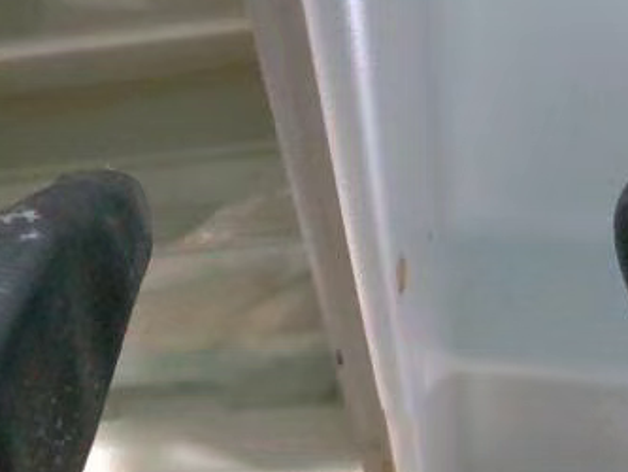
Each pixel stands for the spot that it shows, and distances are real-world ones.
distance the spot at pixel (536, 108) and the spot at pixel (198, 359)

They're about 0.474 meters apart.

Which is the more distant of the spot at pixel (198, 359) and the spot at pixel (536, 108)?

That would be the spot at pixel (198, 359).

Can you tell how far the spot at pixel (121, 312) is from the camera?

Close to 0.094 meters.

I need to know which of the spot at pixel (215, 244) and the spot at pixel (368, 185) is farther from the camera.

Farther: the spot at pixel (215, 244)

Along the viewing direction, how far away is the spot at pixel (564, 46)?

I'd say 0.257 meters.

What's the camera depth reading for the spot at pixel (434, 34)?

0.266 meters or so.

